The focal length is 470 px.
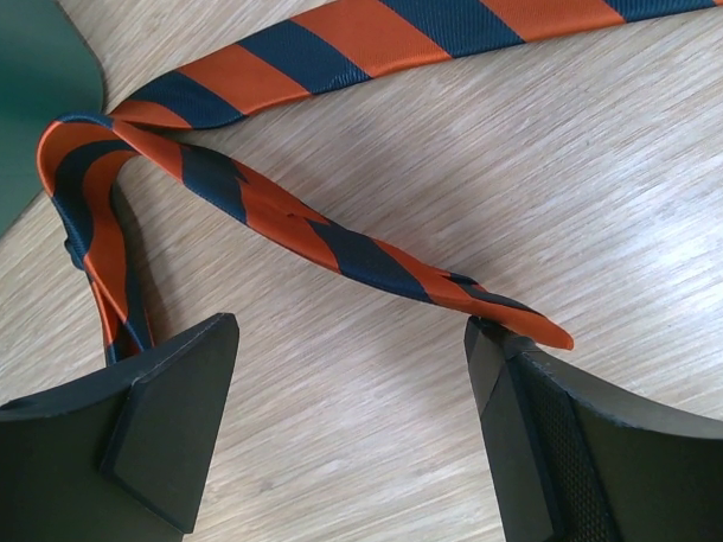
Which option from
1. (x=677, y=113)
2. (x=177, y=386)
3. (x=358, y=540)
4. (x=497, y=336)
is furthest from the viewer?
(x=358, y=540)

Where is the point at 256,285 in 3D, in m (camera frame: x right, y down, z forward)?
(-0.048, 0.007, 0.213)

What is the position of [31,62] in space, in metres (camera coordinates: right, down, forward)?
(-0.128, -0.081, 0.178)

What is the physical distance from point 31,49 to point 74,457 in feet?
0.600

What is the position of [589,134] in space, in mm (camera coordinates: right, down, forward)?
(81, -49, 165)

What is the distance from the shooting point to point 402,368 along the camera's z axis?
20.0 cm

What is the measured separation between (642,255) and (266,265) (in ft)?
0.495

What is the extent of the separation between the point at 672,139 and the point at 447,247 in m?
0.085

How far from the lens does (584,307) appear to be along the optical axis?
0.574ft

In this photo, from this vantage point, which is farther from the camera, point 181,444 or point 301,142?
point 301,142

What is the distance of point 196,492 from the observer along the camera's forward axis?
0.115 meters

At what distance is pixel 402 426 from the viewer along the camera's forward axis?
204 millimetres

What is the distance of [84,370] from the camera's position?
25.3 cm

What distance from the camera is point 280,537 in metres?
0.234

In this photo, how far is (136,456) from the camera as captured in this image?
84mm

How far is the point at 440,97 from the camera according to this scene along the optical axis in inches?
6.96

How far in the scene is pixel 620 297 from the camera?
17.1 centimetres

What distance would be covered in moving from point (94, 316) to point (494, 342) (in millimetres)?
214

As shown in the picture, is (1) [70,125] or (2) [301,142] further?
(2) [301,142]

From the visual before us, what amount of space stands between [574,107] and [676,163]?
3.9 cm

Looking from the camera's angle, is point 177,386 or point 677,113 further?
point 677,113

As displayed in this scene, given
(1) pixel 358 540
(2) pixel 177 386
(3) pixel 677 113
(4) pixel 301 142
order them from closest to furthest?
1. (2) pixel 177 386
2. (3) pixel 677 113
3. (4) pixel 301 142
4. (1) pixel 358 540

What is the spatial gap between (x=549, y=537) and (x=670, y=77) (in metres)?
0.150
